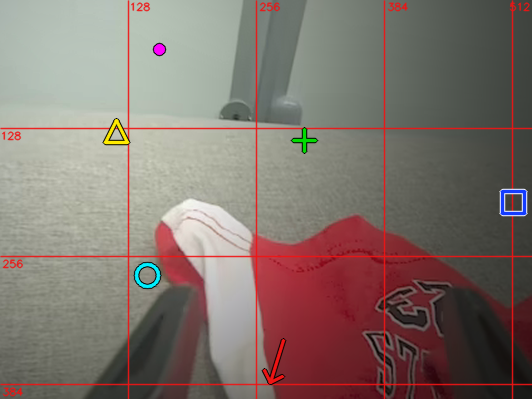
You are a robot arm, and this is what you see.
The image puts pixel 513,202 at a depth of 358 millimetres.
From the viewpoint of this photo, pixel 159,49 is 682 millimetres away.
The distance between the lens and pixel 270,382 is 190 millimetres.
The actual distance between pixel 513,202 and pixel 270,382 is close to 231 millimetres.
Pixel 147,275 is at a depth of 246 millimetres.
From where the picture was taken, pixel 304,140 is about 396 millimetres away.
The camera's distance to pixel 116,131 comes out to 364 millimetres.
